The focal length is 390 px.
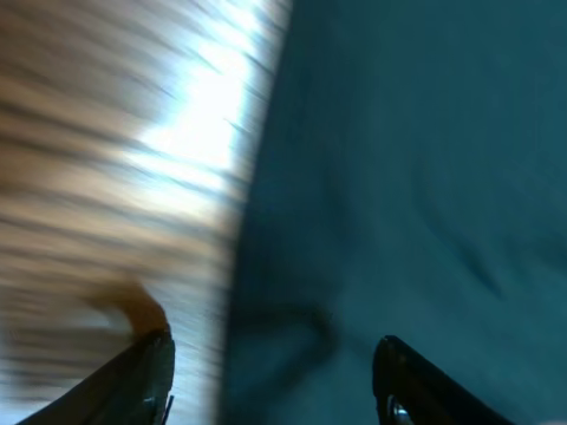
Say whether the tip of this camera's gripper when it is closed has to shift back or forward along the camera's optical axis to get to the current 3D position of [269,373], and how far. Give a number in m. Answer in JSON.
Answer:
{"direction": "forward", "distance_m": 0.017}

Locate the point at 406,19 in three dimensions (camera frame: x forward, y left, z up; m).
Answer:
(0.095, -0.031, 0.048)

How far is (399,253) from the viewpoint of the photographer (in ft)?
0.392

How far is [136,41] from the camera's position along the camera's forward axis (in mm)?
73

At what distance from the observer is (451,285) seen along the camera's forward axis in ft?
0.436

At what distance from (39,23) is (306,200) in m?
0.067

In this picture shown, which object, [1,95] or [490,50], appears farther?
[490,50]

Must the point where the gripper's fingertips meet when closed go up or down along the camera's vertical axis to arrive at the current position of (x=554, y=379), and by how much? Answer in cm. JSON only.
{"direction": "down", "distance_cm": 4.1}

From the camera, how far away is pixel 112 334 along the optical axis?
0.289 ft

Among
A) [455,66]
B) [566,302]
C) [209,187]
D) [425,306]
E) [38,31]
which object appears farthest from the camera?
[566,302]

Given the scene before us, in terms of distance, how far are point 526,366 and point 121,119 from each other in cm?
18.0

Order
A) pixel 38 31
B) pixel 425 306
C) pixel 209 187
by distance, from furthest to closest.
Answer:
pixel 425 306, pixel 209 187, pixel 38 31

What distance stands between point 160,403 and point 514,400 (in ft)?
0.499

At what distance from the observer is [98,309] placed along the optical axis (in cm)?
8.5

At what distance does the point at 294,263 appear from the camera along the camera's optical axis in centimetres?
10.4

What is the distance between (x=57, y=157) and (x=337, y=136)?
0.209ft

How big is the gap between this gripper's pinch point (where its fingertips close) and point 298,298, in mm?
18

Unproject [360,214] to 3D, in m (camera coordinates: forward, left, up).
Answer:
(0.109, -0.022, -0.001)

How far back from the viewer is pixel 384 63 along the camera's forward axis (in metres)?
0.098

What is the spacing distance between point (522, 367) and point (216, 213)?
0.150 metres

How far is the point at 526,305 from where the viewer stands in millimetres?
152

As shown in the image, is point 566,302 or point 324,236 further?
point 566,302

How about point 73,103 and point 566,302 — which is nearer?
point 73,103

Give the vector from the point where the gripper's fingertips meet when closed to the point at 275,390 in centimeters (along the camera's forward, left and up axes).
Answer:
(2.0, -0.1, -2.0)

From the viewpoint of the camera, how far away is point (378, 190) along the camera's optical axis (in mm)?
109

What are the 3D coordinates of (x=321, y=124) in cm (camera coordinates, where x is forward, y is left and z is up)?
(9.6, -0.9, 2.2)

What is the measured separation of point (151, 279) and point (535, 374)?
169 mm
